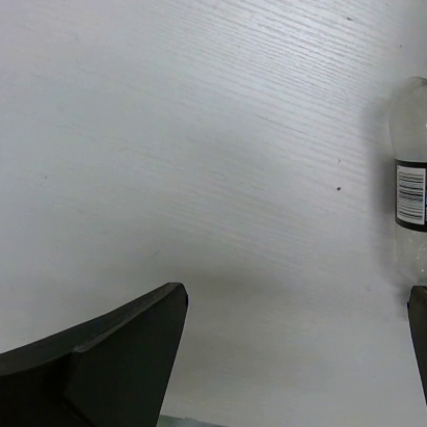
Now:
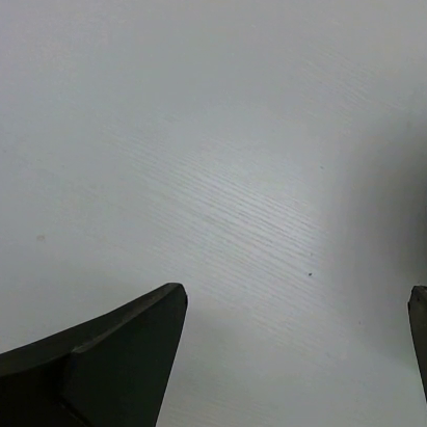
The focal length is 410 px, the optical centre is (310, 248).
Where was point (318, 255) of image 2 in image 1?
[349, 160]
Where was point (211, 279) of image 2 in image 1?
[204, 210]
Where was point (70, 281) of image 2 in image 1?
[26, 232]
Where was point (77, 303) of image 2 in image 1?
[43, 258]
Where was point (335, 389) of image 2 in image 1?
[376, 325]
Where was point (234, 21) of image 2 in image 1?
out of view
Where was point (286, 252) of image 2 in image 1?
[302, 162]
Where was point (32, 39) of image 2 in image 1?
out of view
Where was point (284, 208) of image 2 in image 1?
[294, 95]
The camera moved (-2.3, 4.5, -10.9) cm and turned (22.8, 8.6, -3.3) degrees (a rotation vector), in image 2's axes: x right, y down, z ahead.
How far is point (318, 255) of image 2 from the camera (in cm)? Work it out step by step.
In image 1: (349, 160)
Lens distortion: small
With the camera's turn undone = (349, 160) rotated by (-22.8, -8.6, 3.3) degrees = (287, 326)
Parallax in y = 326 - 255 = 71 px
Pixels from centre = 326 - 248 = 78 px
Depth = (focal length · move down - pixels from centre · move ahead) / parallax = (410 · 4.5 - 78 · (-10.9)) / 71 = (1845 - (-850.2)) / 71 = 2695.2 / 71 = 38.0 cm
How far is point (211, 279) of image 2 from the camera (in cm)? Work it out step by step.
In image 1: (204, 210)
Lens distortion: small
With the camera's turn undone = (204, 210) rotated by (-22.8, -8.6, 3.3) degrees = (126, 371)
Parallax in y = 371 - 279 = 92 px
Pixels from centre = 371 - 248 = 123 px
Depth = (focal length · move down - pixels from centre · move ahead) / parallax = (410 · 4.5 - 123 · (-10.9)) / 92 = (1845 - (-1340.7)) / 92 = 3185.7 / 92 = 34.6 cm
